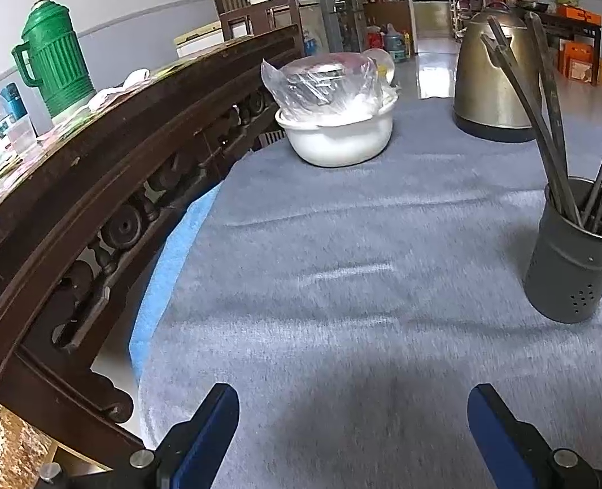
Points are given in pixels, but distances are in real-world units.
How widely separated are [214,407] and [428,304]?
0.230m

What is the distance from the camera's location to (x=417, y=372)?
0.774 feet

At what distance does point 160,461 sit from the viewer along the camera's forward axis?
6.9 cm

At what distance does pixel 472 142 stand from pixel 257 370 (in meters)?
0.459

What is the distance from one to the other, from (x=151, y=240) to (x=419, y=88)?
278.2 cm

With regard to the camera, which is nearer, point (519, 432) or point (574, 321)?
point (519, 432)

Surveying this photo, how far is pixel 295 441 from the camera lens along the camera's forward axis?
0.722 ft

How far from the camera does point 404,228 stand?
1.187 ft

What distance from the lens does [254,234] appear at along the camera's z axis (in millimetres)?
421

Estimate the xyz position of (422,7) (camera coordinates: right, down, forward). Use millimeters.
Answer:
(1444, -3288, 3677)

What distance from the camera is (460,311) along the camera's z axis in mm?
265

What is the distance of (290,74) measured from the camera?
43.2 cm

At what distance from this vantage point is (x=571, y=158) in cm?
40.8

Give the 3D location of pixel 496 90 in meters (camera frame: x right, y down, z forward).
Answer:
(0.282, -0.248, 0.430)

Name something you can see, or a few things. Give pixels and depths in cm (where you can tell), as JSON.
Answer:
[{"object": "brass-coloured electric kettle", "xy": [494, 73], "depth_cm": 41.7}, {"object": "green ribbed thermos jug", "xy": [51, 59]}, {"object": "utensils", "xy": [555, 117], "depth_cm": 14.1}, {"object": "dark carved wooden sideboard", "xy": [86, 179], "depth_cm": 35.2}]

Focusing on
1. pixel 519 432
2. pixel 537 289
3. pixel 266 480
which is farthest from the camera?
pixel 537 289

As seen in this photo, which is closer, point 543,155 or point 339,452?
point 543,155

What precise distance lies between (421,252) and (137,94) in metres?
0.411
